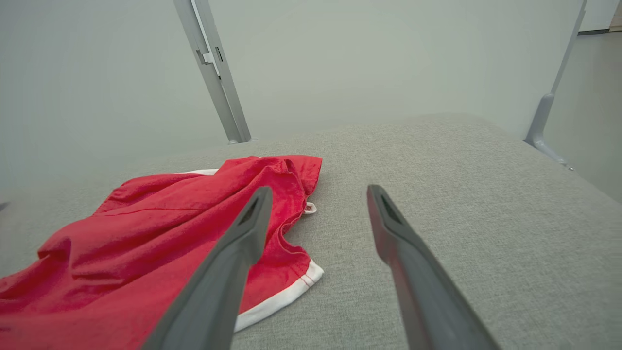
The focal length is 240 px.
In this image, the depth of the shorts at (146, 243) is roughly 20.4 centimeters.
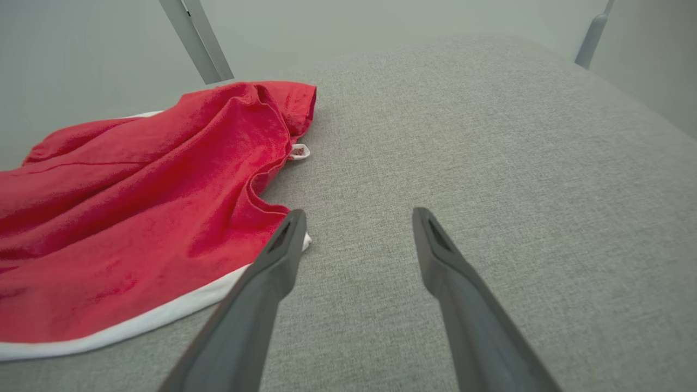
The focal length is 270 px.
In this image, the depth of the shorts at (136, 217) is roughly 17.2 centimeters.
